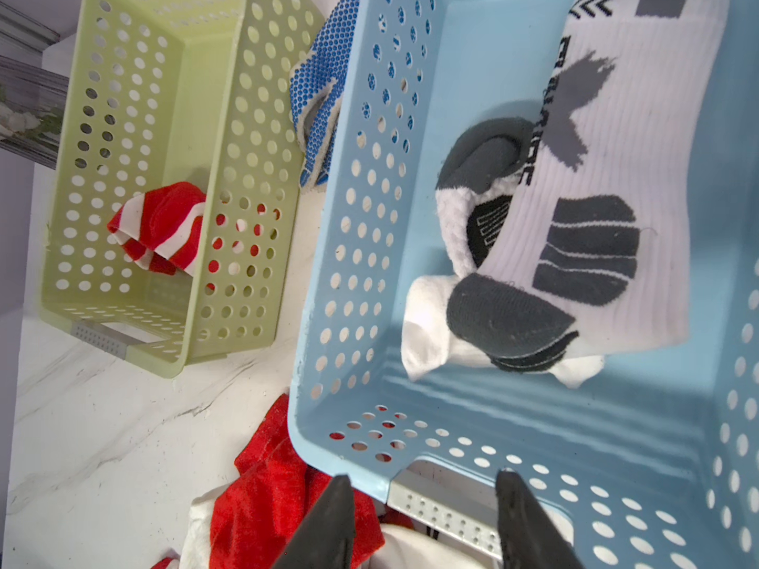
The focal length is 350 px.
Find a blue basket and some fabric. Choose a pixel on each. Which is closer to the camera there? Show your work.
Blue basket: at (692, 461), depth: about 18.7 cm
Fabric: at (156, 225), depth: about 31.0 cm
Compare the depths: 18.7 < 31.0
Closer: blue basket
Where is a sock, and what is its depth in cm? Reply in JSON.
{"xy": [586, 264], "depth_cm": 15.9}
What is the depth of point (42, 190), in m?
0.498
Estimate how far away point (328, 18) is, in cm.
28.1
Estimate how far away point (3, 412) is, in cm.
51.5
